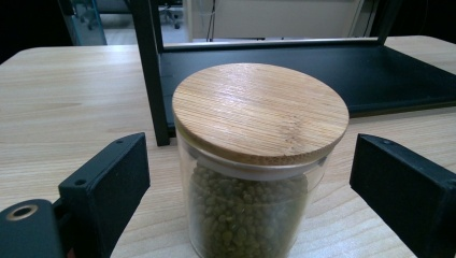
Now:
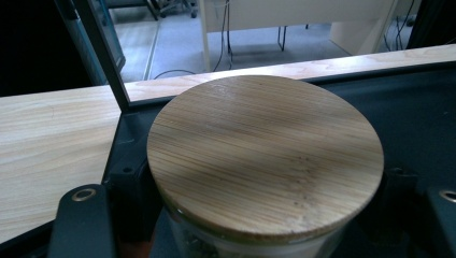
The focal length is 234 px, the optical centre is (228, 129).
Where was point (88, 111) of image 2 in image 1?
[130, 55]
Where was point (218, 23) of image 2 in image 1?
[204, 30]
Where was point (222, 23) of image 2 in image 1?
[207, 31]
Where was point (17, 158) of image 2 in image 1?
[91, 73]
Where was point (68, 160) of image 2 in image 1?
[127, 75]
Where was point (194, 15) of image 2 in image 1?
[177, 26]
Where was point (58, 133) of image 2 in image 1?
[113, 64]
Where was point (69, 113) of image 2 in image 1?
[116, 55]
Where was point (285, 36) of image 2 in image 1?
hidden
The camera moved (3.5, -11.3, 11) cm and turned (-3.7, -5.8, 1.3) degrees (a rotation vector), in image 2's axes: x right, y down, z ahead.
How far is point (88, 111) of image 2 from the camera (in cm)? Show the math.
Match in image 1: (130, 55)
Lens distortion: small
With the camera's turn undone = (130, 55) rotated by (3.7, 5.8, -1.3) degrees = (153, 43)
Parallax in y = 43 - 111 = -68 px
Pixels from centre = 43 - 129 = -86 px
Depth = (focal length * move down - pixels from centre * move ahead) / parallax = (234 * (-11.3) - (-86) * 11) / (-68) = (-2644.2 - (-946)) / (-68) = -1698.2 / (-68) = 25.0 cm
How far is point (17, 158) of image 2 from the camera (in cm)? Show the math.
Match in image 1: (91, 73)
Lens distortion: small
With the camera's turn undone = (91, 73) rotated by (3.7, 5.8, -1.3) degrees = (118, 63)
Parallax in x = 118 - 17 = 101 px
Pixels from centre = 118 - 228 = -110 px
Depth = (focal length * move right - pixels from centre * move ahead) / parallax = (234 * 3.5 - (-110) * 11) / 101 = (819 - (-1210)) / 101 = 2029 / 101 = 20.1 cm
